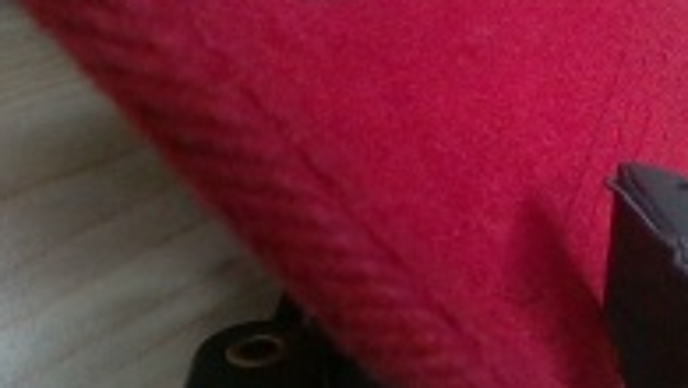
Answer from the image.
Measured in 3D, the distance from the spot at pixel (509, 47) to the red brim @ (435, 135) is 3.3 centimeters.
Measured in 3D, the distance from the spot at pixel (481, 195) to the spot at pixel (234, 283) is 4.0 centimeters.
Measured in 3D, the distance from the spot at pixel (195, 142) to the spot at pixel (1, 114) is 6.3 centimeters.
Measured in 3D, the distance from the spot at pixel (658, 37) to the spot at pixel (590, 216) is 5.9 centimeters.
The z-distance from the camera to the spot at pixel (481, 195) is 11.0 centimeters.
Looking through the camera, the red brim @ (435, 135) is about 11.3 centimeters away.
The distance between the lens and the spot at pixel (658, 37) is 16.0 centimeters.
From the viewpoint of this photo, the spot at pixel (509, 47) is 13.5 centimeters away.
